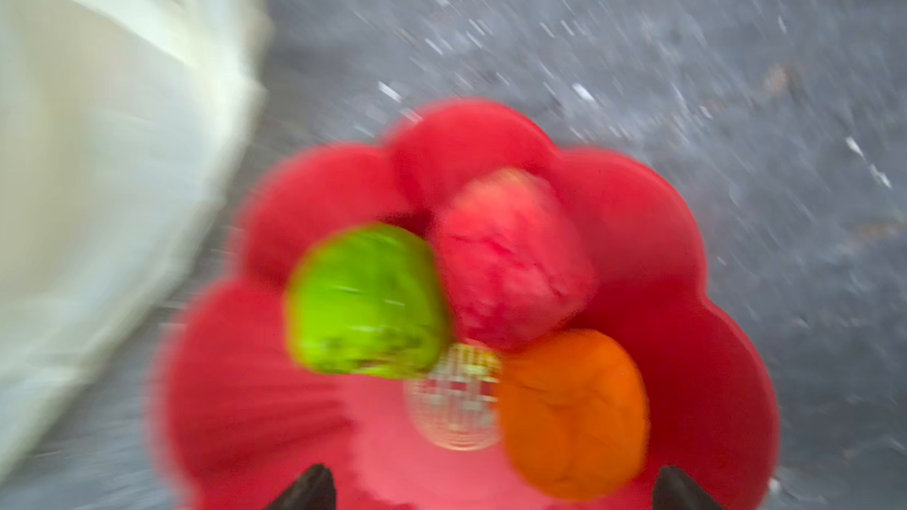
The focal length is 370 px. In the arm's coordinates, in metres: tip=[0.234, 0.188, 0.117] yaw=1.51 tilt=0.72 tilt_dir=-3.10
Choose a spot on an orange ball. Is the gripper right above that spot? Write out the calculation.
Orange ball: at (574, 415)
Where the gripper would land: (505, 438)
Error right in the picture ≈ 0.027 m
Error up in the picture ≈ 0.010 m
Picture right, in the arm's axes = (cos(yaw), sin(yaw)) = (cos(1.51), sin(1.51)) = (0.061, 0.998)
Picture up, in the arm's axes = (-sin(yaw), cos(yaw)) = (-0.998, 0.061)
Move = error right * picture right + error up * picture up = 0.027 * (0.061, 0.998) + 0.010 * (-0.998, 0.061) = (-0.008, 0.028) m
Target = tip + move = (0.234, 0.188) + (-0.008, 0.028) = (0.226, 0.216) m
Length of the move = sqrt((-0.008)^2 + 0.028^2) = 0.029 m
Lined up (within 0.02 m)? 0.029 >= 0.02, so no
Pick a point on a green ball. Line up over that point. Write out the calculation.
Green ball: at (368, 301)
Where the gripper would land: (505, 438)
Error right in the picture ≈ -0.053 m
Error up in the picture ≈ 0.051 m
Picture right, in the arm's axes = (cos(yaw), sin(yaw)) = (cos(1.51), sin(1.51)) = (0.061, 0.998)
Picture up, in the arm's axes = (-sin(yaw), cos(yaw)) = (-0.998, 0.061)
Move = error right * picture right + error up * picture up = -0.053 * (0.061, 0.998) + 0.051 * (-0.998, 0.061) = (-0.054, -0.050) m
Target = tip + move = (0.234, 0.188) + (-0.054, -0.050) = (0.180, 0.138) m
Length of the move = sqrt((-0.054)^2 + (-0.050)^2) = 0.074 m
Already lined up (within 0.02 m)? 0.074 >= 0.02, so no
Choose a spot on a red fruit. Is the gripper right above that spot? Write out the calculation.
Red fruit: at (511, 259)
Where the gripper would land: (505, 438)
Error right in the picture ≈ 0.004 m
Error up in the picture ≈ 0.065 m
Picture right, in the arm's axes = (cos(yaw), sin(yaw)) = (cos(1.51), sin(1.51)) = (0.061, 0.998)
Picture up, in the arm's axes = (-sin(yaw), cos(yaw)) = (-0.998, 0.061)
Move = error right * picture right + error up * picture up = 0.004 * (0.061, 0.998) + 0.065 * (-0.998, 0.061) = (-0.065, 0.008) m
Target = tip + move = (0.234, 0.188) + (-0.065, 0.008) = (0.169, 0.196) m
Length of the move = sqrt((-0.065)^2 + 0.008^2) = 0.065 m
Lined up (within 0.02 m)? 0.065 >= 0.02, so no
